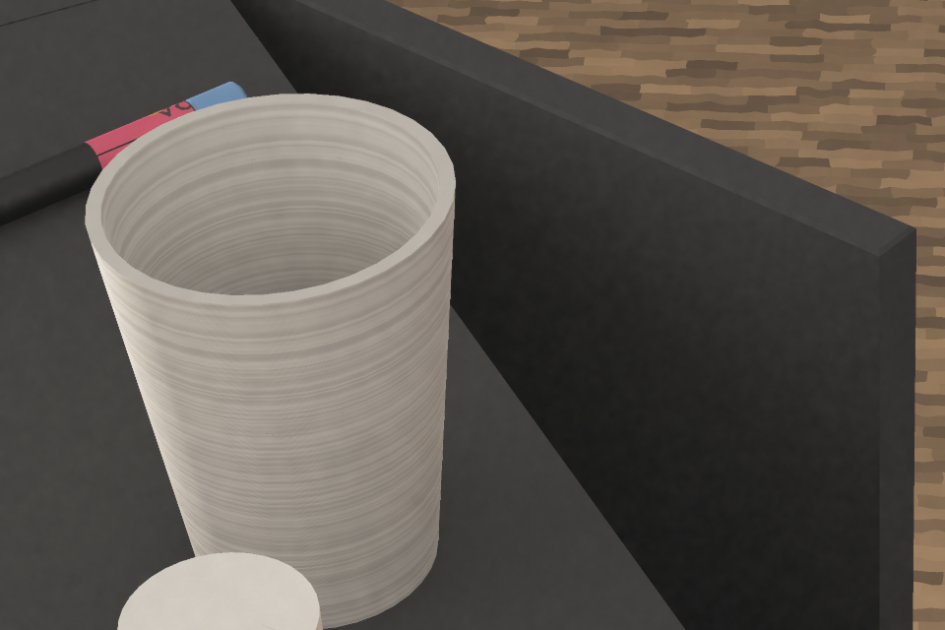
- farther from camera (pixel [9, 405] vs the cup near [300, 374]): Pixel [9, 405].
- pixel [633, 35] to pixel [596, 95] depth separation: 2548 millimetres.
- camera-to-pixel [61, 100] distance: 809 millimetres.
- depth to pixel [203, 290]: 647 millimetres.
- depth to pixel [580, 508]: 665 millimetres.
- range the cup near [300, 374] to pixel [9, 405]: 137 millimetres.
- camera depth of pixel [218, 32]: 830 millimetres.
